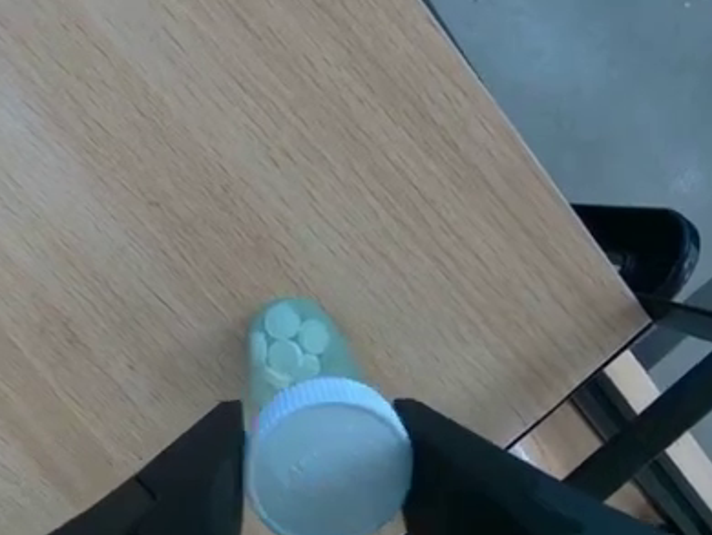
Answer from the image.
Input: Quick one: lateral offset from the jaws to the blue bottle at (327, 472) (cm)?
Output: Left: 0.2 centimeters
